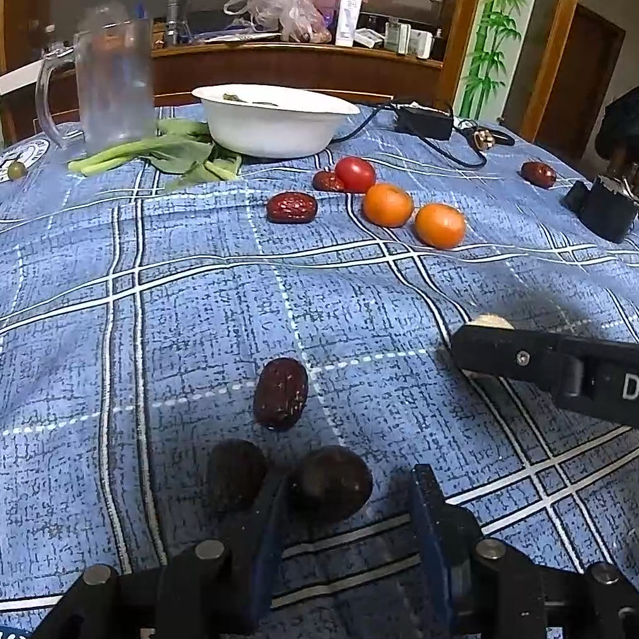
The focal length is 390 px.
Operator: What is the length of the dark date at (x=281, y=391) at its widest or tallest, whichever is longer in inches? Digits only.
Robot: 1.1
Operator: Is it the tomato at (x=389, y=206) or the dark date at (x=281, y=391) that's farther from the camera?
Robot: tomato
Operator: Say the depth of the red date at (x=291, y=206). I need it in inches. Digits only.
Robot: 8.8
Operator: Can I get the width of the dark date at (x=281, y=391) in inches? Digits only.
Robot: 0.7
